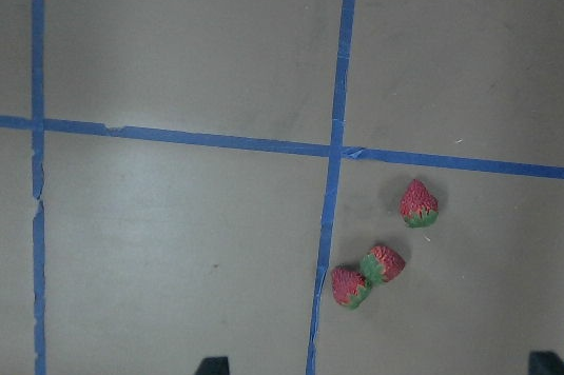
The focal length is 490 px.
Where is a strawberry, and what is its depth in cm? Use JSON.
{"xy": [417, 208], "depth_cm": 39.2}
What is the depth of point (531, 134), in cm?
41.0
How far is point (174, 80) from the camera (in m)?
0.39
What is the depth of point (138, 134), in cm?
40.2
